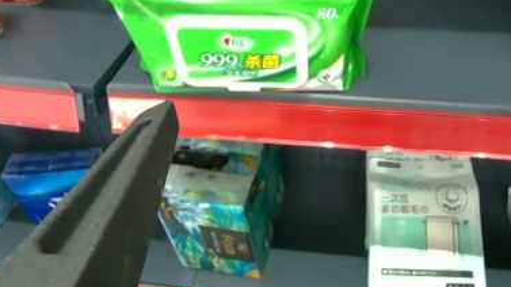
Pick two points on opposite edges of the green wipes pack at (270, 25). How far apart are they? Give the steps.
Real size ≈ 19.3 cm
Edges: (126, 27), (364, 25)
Size in pixels = √((364 − 126)² + (27 − 25)²) = 238 px
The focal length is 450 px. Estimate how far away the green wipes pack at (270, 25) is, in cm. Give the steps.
Depth = focal length × real size / size in pixels = 450 × 19.3 / 238 = 36.5 cm
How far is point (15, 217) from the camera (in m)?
0.750
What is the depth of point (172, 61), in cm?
37.3
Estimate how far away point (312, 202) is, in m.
0.808
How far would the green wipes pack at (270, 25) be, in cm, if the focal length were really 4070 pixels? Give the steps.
Depth = focal length × real size / size in pixels = 4070 × 19.3 / 238 = 330.0 cm
